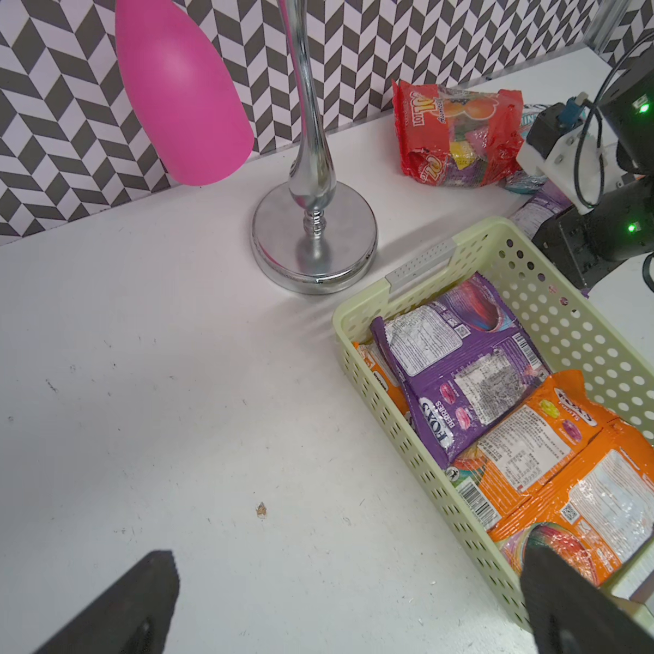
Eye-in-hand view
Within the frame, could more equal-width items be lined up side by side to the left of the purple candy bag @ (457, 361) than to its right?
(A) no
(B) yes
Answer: B
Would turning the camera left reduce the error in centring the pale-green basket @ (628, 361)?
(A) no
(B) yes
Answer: A
